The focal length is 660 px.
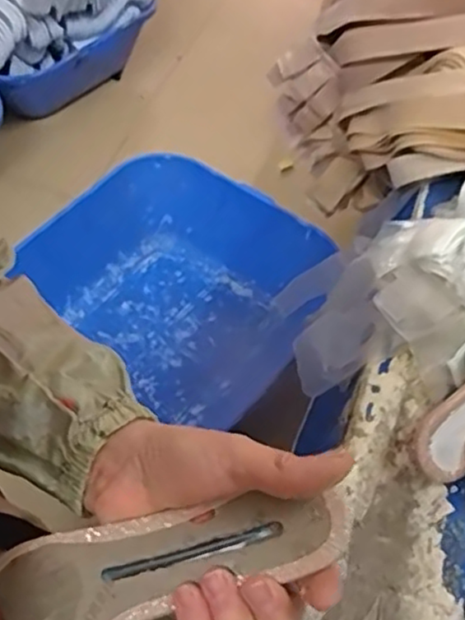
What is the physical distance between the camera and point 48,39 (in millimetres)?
1527

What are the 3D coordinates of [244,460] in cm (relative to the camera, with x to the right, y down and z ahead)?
(0.5, 6.9, 29.3)

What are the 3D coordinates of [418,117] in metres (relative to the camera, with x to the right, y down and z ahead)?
(0.156, -0.159, 0.612)

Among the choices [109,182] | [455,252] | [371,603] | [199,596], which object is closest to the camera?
[199,596]

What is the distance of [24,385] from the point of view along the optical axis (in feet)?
1.111

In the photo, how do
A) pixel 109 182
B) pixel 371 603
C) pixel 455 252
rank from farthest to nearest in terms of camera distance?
1. pixel 109 182
2. pixel 455 252
3. pixel 371 603

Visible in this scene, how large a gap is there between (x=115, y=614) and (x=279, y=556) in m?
0.080

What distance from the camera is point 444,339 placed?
0.482m

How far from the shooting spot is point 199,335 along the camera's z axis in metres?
1.320

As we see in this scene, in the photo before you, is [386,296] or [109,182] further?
[109,182]

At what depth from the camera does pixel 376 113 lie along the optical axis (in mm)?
659

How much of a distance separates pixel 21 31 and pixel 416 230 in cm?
126.7

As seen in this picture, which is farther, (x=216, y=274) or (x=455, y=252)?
(x=216, y=274)

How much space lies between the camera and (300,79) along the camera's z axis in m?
0.774

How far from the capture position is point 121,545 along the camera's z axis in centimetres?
29.9

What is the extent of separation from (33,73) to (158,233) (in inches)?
18.81

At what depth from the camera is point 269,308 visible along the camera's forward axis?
1.375 m

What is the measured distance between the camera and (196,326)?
1.333 meters

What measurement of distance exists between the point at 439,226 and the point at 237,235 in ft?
2.971

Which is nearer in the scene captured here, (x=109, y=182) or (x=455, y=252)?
(x=455, y=252)

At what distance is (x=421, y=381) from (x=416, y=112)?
0.847 feet

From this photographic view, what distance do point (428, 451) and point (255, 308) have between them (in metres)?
0.973

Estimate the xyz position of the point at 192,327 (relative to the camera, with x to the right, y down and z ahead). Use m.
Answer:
(-0.082, 0.041, 1.331)
